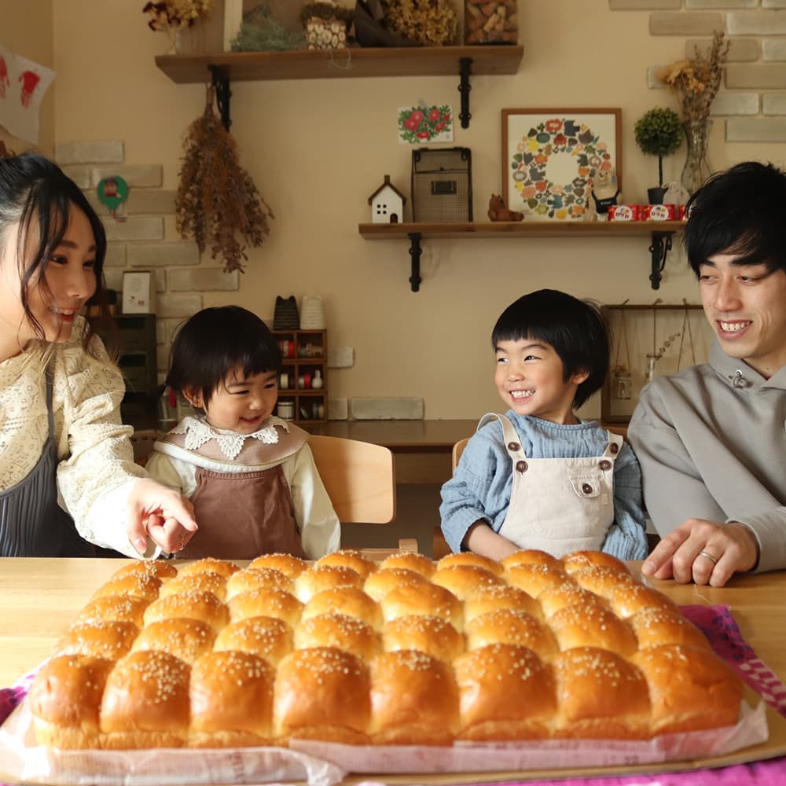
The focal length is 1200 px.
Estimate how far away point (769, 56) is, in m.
2.696
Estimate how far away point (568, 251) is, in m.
2.748
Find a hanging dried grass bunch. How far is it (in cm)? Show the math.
Location: (218, 192)
Endpoints: (208, 87), (236, 269)
Span in the image = sqrt((236 - 208)^2 + (269 - 87)^2) = 184 px
True span ≈ 40.5 cm
Distance from the camera = focal length * true span / span in the image = 1200 * 40.5 / 184 = 264.1 cm
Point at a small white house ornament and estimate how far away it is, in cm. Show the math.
Location: (387, 203)
Endpoints: (387, 174), (387, 223)
Span in the image = 223 - 174 = 49 px
True span ≈ 10.9 cm
Distance from the camera = focal length * true span / span in the image = 1200 * 10.9 / 49 = 266.9 cm
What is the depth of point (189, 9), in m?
2.608
